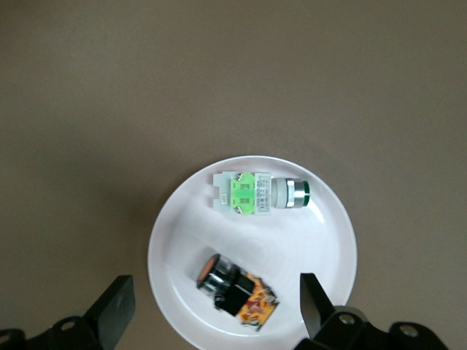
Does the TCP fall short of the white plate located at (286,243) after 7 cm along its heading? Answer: yep
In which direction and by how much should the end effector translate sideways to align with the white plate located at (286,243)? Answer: right: 6.0 cm
